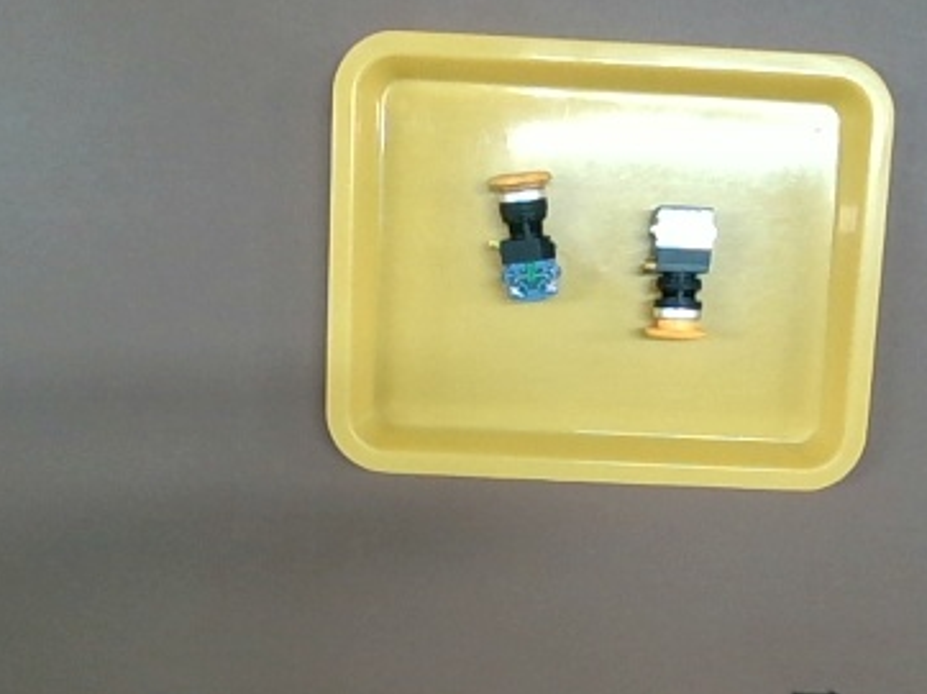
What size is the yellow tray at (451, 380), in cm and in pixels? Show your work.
Real span ≈ 33.0 cm
Edges: (331, 249), (879, 275)
Span in the image = √((879 − 331)² + (275 − 249)²) = 549 px
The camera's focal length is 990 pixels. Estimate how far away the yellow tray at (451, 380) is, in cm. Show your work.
Depth = focal length × real span ÷ span in the image = 990 × 33.0 ÷ 549 = 59.5 cm
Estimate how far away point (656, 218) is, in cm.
59.3
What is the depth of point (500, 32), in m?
0.606
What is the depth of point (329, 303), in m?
0.599
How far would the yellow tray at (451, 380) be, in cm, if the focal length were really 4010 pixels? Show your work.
Depth = focal length × real span ÷ span in the image = 4010 × 33.0 ÷ 549 = 241.0 cm
